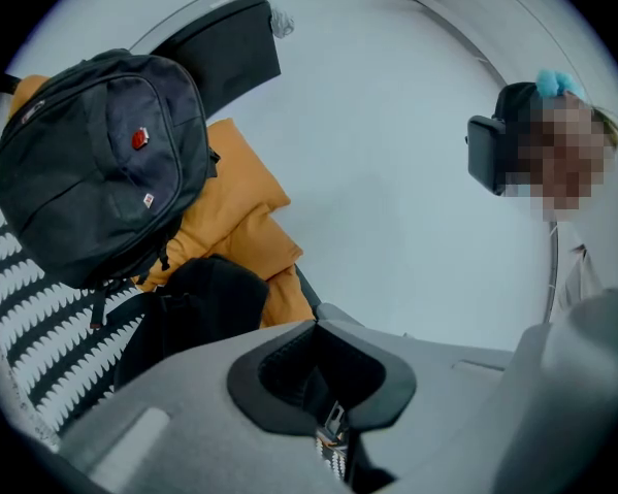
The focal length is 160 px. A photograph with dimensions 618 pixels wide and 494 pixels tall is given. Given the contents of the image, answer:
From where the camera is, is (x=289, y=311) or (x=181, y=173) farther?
(x=289, y=311)

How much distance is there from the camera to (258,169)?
0.544 metres

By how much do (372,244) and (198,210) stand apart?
72.1cm

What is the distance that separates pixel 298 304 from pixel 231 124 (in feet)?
2.604

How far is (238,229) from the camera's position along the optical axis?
0.492m

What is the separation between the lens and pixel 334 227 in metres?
0.702

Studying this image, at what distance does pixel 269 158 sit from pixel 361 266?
2.243 feet

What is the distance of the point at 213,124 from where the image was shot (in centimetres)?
47.9

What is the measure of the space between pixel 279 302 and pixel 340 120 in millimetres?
870

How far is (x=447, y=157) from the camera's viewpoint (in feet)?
2.050

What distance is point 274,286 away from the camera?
53.0 cm

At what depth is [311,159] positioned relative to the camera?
2.188 ft

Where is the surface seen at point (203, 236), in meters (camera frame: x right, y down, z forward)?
(-0.337, -0.032, 0.447)

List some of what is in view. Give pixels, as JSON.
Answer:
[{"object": "striped seat", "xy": [37, 333]}]

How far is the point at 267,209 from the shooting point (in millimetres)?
538

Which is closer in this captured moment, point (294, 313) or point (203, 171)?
point (203, 171)

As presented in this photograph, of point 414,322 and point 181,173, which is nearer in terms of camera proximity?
point 181,173

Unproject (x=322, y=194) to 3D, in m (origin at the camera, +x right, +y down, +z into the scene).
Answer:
(0.060, -0.242, 0.686)
